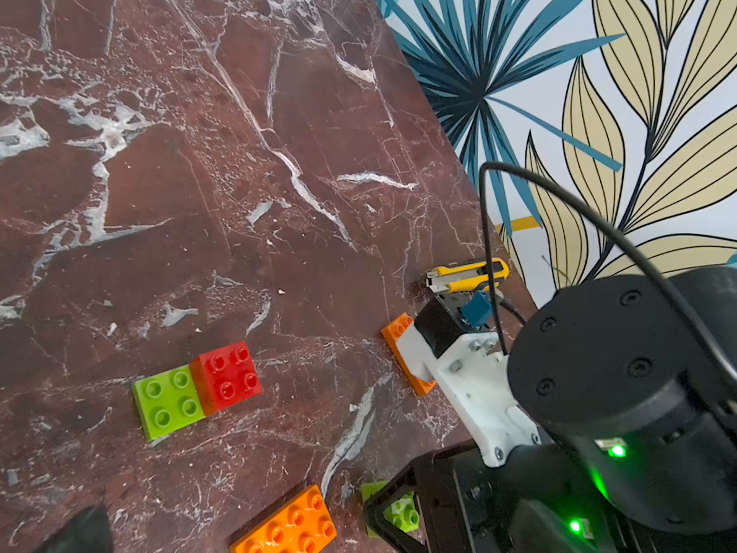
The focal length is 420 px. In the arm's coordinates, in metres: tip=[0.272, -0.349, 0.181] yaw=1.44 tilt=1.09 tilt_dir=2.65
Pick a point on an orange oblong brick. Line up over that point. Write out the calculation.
Orange oblong brick: pixel (276, 548)
Where the gripper would land: (126, 528)
Offset right in the picture ≈ 0.084 m
Offset up in the picture ≈ -0.009 m
Picture right, in the arm's axes = (cos(yaw), sin(yaw)) = (cos(1.44), sin(1.44)) = (0.130, 0.991)
Picture up, in the arm's axes = (-sin(yaw), cos(yaw)) = (-0.991, 0.130)
Move = offset right · picture right + offset up · picture up = 0.084 · (0.130, 0.991) + (-0.009) · (-0.991, 0.130) = (0.020, 0.082) m
New position = tip + move = (0.272, -0.349) + (0.020, 0.082) = (0.292, -0.267) m
Distance to move = √(0.020² + 0.082²) = 0.084 m
Lined up before the move (within 0.02 m)? 0.084 ≥ 0.02, so no
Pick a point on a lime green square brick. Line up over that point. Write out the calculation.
Lime green square brick: pixel (169, 409)
Where the gripper would land: (126, 528)
Offset right in the picture ≈ 0.010 m
Offset up in the picture ≈ 0.056 m
Picture right, in the arm's axes = (cos(yaw), sin(yaw)) = (cos(1.44), sin(1.44)) = (0.130, 0.991)
Picture up, in the arm's axes = (-sin(yaw), cos(yaw)) = (-0.991, 0.130)
Move = offset right · picture right + offset up · picture up = 0.010 · (0.130, 0.991) + 0.056 · (-0.991, 0.130) = (-0.054, 0.017) m
New position = tip + move = (0.272, -0.349) + (-0.054, 0.017) = (0.218, -0.332) m
Distance to move = √((-0.054)² + 0.017²) = 0.057 m
Lined up before the move (within 0.02 m)? 0.057 ≥ 0.02, so no
